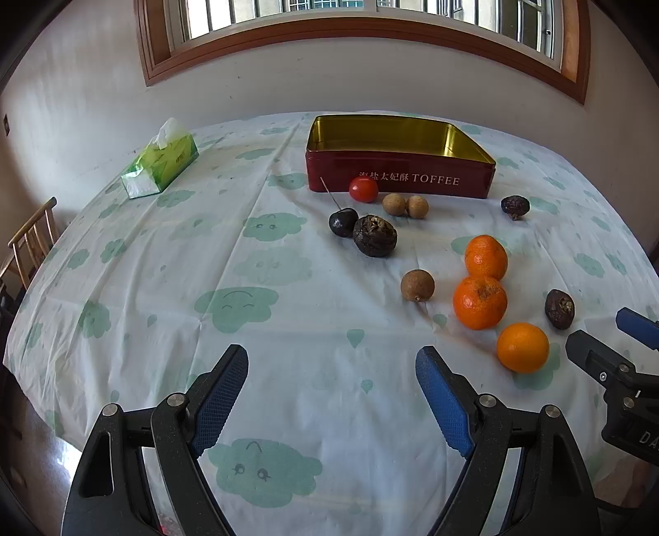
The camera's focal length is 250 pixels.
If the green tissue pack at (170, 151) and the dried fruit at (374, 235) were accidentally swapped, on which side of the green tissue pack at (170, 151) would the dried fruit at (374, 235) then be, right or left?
left

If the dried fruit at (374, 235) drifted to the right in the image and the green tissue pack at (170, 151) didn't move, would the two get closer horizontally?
no

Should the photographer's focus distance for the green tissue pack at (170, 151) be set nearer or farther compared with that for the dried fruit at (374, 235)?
farther

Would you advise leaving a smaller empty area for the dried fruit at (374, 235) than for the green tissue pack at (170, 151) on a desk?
yes

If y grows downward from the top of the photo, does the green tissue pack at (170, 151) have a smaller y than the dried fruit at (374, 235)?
yes

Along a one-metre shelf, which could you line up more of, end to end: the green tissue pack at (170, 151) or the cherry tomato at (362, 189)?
the cherry tomato

